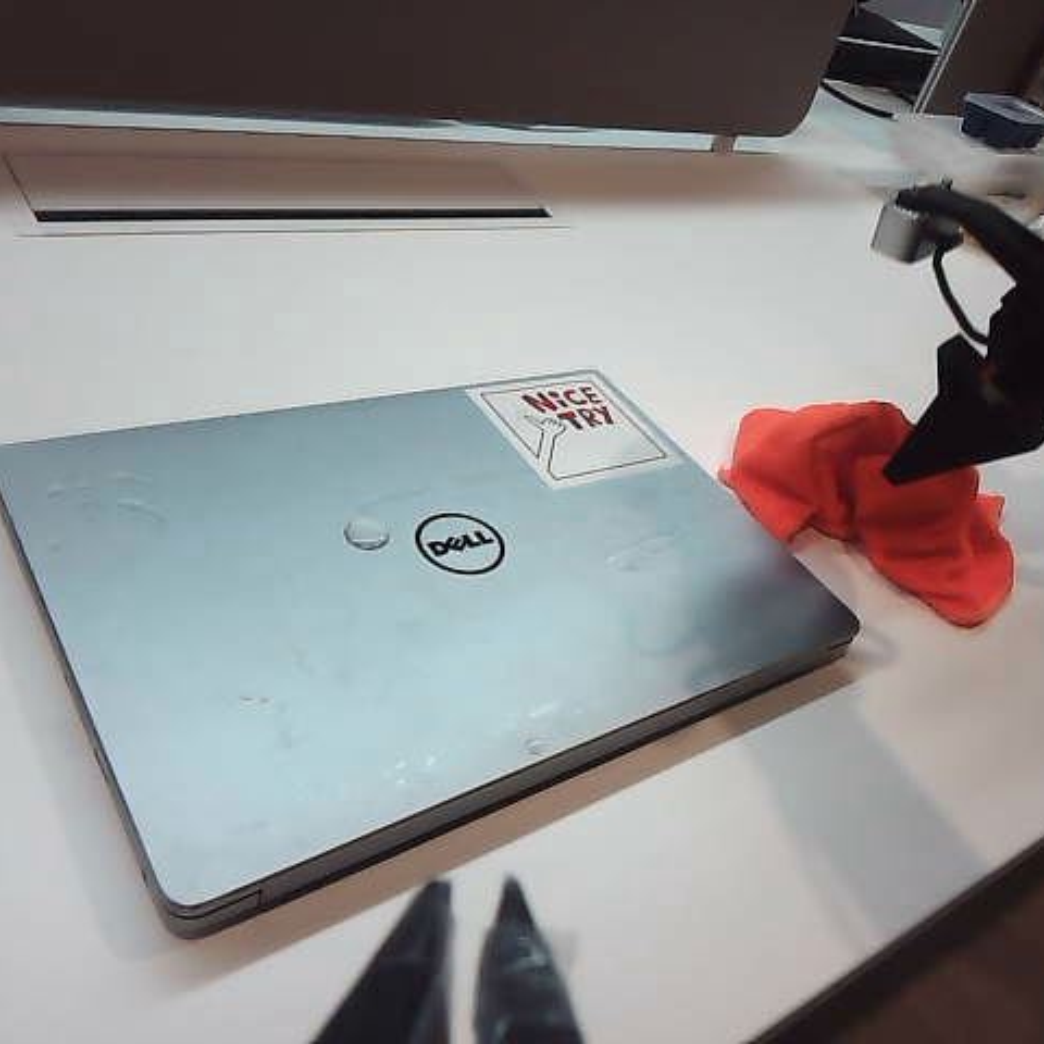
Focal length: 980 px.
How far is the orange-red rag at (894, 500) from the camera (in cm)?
56.1
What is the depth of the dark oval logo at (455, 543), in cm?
45.0
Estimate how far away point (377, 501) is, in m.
0.45
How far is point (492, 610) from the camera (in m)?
0.42
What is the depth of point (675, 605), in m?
0.45
